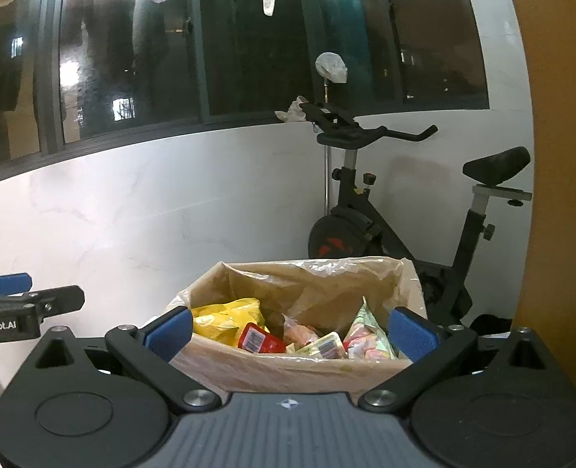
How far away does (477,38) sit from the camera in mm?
859

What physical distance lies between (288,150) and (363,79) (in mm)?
591

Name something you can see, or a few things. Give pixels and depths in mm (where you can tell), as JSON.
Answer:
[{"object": "small pinkish wrapped snack", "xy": [298, 333]}, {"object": "dark window", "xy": [251, 42]}, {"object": "pastel-coloured bag", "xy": [364, 336], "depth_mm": 374}, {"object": "pale yellow packet", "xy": [323, 346]}, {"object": "thin plastic bag", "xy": [325, 286], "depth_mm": 439}, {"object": "yellow snack bag", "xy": [226, 321], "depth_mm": 389}]

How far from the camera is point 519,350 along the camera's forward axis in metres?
0.068

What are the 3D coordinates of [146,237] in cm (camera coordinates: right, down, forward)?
(-57.1, 1.3, 115.2)

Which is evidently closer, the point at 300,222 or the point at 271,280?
the point at 271,280

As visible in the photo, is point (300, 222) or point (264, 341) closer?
point (264, 341)

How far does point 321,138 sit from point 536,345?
1075 mm

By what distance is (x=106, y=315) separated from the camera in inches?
42.40

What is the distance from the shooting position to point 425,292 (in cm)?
105.9

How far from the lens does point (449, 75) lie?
105.2 cm

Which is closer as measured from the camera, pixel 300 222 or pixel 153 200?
pixel 153 200

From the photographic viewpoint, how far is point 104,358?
7.2 centimetres

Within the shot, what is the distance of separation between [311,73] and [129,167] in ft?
3.784

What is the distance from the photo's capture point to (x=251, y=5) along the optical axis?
1.338 m

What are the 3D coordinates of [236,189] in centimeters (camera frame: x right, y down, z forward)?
(-23.2, -19.8, 136.4)

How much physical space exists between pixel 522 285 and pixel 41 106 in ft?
5.634

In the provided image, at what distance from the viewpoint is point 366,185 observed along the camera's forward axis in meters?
1.271
